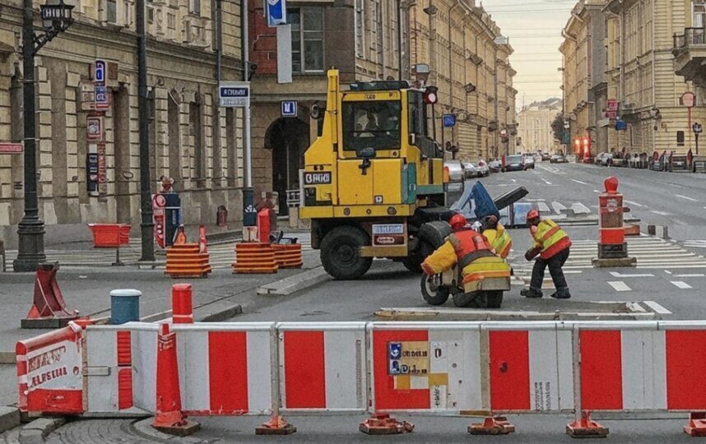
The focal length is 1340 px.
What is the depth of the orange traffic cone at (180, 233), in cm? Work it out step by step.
Opposite edges: (180, 224), (180, 244)
Real span ≈ 35.2 cm
Span in the image = 244 − 224 = 20 px
Distance from the camera = focal length × real span / span in the image = 1340 × 35.2 / 20 = 2358.4 cm
